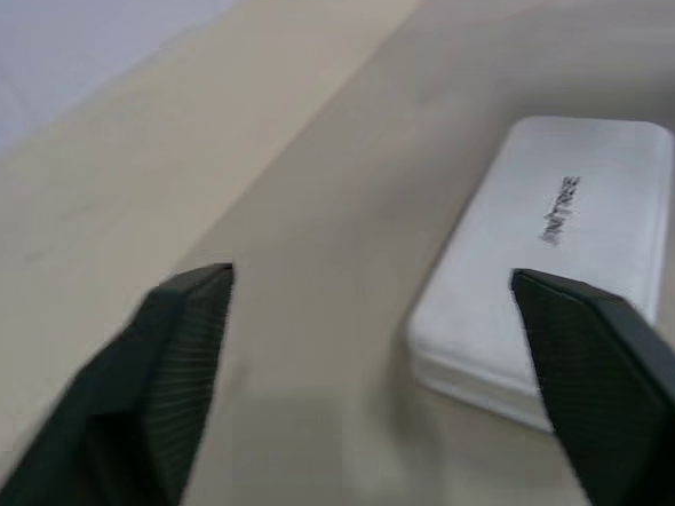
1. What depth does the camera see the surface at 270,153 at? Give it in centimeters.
36.7 centimeters.
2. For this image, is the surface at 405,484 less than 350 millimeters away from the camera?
yes
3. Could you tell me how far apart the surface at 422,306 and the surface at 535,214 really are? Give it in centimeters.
roughly 7.2 centimeters
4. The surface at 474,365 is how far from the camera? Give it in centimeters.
I'd say 16.2 centimeters.
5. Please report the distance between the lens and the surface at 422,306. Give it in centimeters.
I'd estimate 18.5 centimeters.
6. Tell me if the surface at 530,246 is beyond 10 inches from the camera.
no
